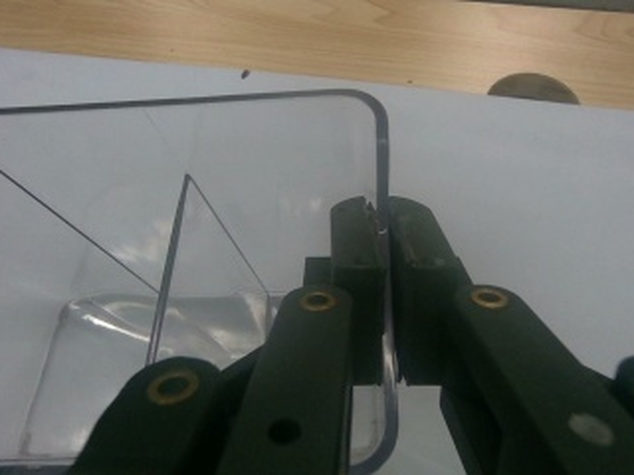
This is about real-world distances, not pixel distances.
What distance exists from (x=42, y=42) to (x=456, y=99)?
27.2 centimetres

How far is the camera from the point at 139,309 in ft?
0.590

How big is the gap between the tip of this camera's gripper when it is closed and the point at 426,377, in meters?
0.036

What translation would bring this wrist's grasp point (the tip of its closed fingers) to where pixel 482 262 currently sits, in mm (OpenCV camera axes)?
(50, 3, 57)

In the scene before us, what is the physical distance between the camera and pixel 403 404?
0.148 metres

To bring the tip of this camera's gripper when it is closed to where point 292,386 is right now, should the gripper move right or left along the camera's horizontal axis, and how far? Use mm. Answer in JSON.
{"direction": "left", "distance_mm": 20}

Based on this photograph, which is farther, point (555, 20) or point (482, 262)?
point (555, 20)

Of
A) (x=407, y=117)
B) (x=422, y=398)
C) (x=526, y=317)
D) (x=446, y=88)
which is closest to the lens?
(x=526, y=317)

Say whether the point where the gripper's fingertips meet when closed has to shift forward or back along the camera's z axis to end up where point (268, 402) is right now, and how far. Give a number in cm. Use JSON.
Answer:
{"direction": "back", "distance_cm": 5.7}

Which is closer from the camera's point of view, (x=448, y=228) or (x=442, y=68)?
(x=448, y=228)

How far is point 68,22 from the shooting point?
304 mm

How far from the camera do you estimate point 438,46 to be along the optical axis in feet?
0.846

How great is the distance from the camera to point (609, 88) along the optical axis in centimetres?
22.9

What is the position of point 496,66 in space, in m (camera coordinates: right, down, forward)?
(0.105, -0.101, 0.245)

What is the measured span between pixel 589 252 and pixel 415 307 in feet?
0.407

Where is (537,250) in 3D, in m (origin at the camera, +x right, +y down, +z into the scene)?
(0.090, 0.005, 0.168)

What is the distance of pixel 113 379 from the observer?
16.6cm

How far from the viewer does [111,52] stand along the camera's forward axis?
285 mm

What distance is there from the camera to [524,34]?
10.03 inches

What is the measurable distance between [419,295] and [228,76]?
19.2cm

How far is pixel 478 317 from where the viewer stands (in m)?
0.069

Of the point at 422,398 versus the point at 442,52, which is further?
the point at 442,52

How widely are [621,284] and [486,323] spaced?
5.05 inches

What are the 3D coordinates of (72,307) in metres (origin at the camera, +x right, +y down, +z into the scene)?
(-0.100, 0.029, 0.183)

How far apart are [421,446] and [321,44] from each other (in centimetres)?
23.2

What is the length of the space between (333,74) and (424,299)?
20.7 centimetres

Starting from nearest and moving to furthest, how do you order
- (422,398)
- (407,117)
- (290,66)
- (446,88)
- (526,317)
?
1. (526,317)
2. (422,398)
3. (407,117)
4. (446,88)
5. (290,66)
